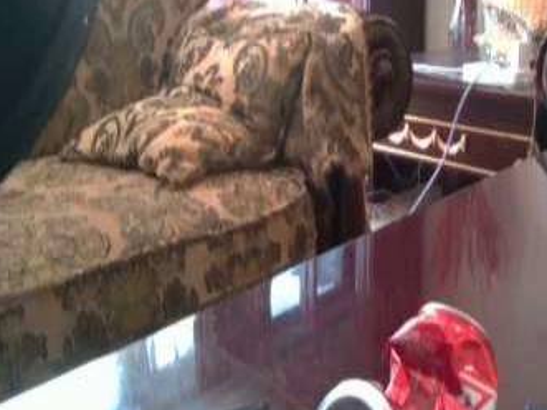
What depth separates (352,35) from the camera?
42.10 inches

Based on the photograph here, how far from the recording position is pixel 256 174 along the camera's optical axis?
3.340 feet

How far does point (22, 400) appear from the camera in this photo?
372 mm

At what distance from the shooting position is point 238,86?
43.58 inches

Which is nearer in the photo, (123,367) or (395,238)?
(123,367)

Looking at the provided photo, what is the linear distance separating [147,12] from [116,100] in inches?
7.46

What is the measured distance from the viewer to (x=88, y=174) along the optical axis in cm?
106.9

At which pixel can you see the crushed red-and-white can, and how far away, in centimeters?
(407, 392), 26.6 centimeters

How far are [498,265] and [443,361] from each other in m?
0.243

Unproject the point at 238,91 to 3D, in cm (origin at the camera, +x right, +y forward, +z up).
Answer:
(-6.2, 110.3, 16.8)

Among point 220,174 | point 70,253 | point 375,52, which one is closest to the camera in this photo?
point 70,253

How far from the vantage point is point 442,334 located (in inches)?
11.05

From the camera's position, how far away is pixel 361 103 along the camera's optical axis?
3.488 feet

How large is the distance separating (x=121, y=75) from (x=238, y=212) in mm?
615

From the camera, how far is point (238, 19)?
1.306 metres

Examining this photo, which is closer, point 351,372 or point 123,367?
point 351,372

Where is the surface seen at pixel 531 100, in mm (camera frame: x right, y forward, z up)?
(671, 1315, 209)

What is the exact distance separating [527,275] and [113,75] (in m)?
1.124
